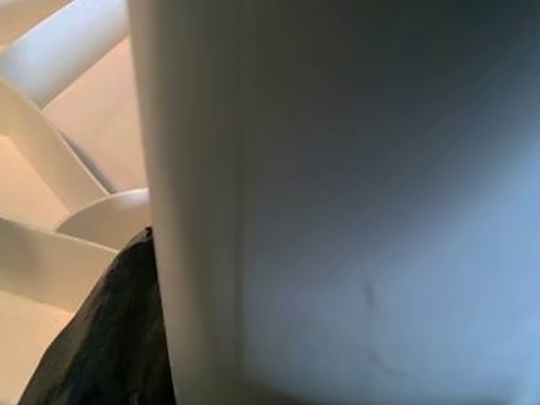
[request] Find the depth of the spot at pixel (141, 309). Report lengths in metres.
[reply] About 0.066 m
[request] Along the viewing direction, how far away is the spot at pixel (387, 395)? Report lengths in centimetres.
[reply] About 5.4 cm
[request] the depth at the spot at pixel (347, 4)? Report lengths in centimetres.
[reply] About 4.2 cm
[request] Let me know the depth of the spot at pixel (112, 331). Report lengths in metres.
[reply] About 0.063 m
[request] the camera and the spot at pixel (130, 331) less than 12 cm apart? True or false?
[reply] True
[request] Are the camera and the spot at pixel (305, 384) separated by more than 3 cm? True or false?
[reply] True
